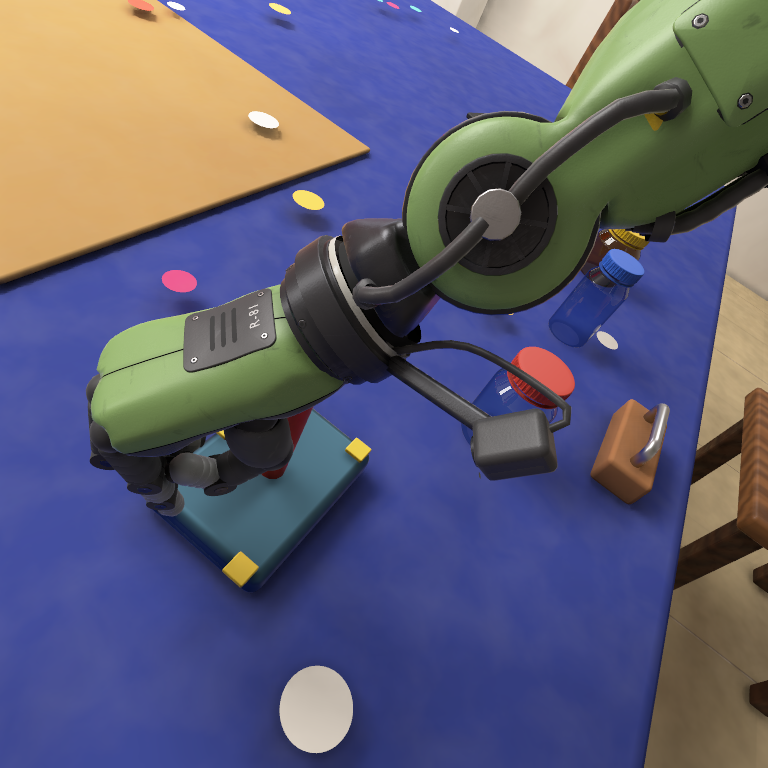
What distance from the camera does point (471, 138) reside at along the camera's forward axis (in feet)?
0.560

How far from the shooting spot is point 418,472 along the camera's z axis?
1.531 feet

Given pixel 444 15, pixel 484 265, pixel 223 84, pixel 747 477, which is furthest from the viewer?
pixel 444 15

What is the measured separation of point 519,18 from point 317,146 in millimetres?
3118

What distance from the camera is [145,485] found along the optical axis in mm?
252

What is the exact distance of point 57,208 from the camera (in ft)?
1.632

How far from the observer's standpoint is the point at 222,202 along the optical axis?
1.968 ft

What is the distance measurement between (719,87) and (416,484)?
357mm

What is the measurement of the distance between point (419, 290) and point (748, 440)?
1373mm

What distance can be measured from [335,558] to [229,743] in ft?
0.420

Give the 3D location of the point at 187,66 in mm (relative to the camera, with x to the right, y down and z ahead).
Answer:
(-287, -463, 774)

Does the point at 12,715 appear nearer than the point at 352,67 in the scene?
Yes

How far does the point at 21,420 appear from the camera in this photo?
1.212ft

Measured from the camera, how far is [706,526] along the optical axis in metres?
1.699

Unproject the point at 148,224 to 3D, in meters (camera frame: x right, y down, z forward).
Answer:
(-0.235, -0.159, 0.529)

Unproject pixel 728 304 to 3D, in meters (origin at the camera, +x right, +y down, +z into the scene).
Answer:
(1.915, -0.442, 2.949)

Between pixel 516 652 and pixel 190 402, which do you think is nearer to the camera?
pixel 190 402

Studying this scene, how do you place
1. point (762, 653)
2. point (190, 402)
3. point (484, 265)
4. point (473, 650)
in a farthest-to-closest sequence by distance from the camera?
1. point (762, 653)
2. point (473, 650)
3. point (190, 402)
4. point (484, 265)

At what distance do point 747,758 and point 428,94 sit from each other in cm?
166.1

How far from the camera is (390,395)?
514mm

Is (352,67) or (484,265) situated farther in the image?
(352,67)

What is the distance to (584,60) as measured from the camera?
68.00 inches

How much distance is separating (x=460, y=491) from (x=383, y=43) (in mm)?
1153
